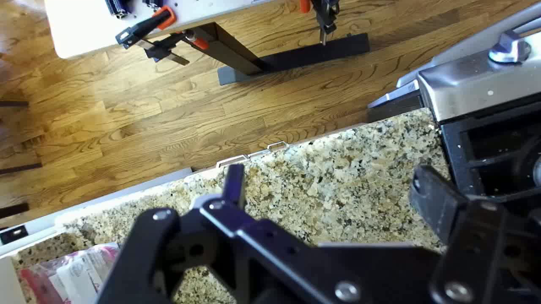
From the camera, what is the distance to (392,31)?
141.9 cm

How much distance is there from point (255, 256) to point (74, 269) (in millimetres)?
627

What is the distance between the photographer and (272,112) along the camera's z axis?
153.6 centimetres

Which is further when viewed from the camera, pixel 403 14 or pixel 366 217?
pixel 403 14

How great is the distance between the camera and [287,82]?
1.514 metres

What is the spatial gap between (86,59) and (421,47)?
1713 mm

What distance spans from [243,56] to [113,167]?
1.073 meters

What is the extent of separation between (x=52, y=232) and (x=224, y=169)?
409mm

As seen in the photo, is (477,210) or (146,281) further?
(477,210)

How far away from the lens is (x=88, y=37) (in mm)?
658

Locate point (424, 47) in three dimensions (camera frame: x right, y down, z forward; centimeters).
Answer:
(68.9, -47.8, 140.2)

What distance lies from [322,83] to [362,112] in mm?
235

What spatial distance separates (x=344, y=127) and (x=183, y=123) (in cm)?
82.3

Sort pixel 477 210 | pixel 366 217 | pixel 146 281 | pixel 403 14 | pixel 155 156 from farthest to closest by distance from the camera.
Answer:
1. pixel 155 156
2. pixel 403 14
3. pixel 366 217
4. pixel 477 210
5. pixel 146 281

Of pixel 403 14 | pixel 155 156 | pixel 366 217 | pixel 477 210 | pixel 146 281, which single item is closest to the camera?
pixel 146 281

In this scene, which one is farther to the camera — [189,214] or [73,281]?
[73,281]

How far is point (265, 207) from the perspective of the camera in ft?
1.873

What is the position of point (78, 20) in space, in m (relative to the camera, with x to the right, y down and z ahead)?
(-0.411, -0.282, 0.658)

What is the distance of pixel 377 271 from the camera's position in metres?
0.086

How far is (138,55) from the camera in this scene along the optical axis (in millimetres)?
1640

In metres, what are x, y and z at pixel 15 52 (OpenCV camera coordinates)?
(-1.470, -0.571, 1.775)

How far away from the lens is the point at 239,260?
0.096 metres

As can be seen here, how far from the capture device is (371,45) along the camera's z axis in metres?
1.437
